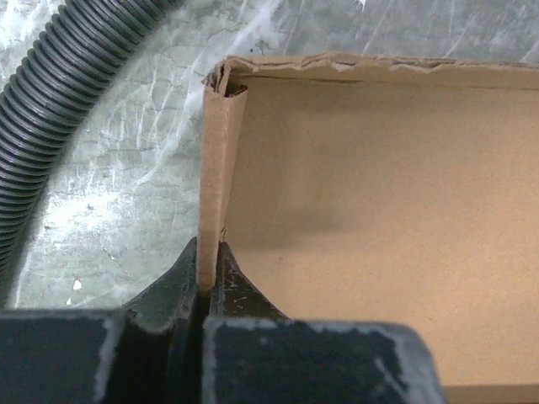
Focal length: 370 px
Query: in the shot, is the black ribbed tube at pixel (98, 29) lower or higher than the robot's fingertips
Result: Higher.
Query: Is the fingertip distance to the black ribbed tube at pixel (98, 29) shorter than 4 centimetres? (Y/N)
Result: N.
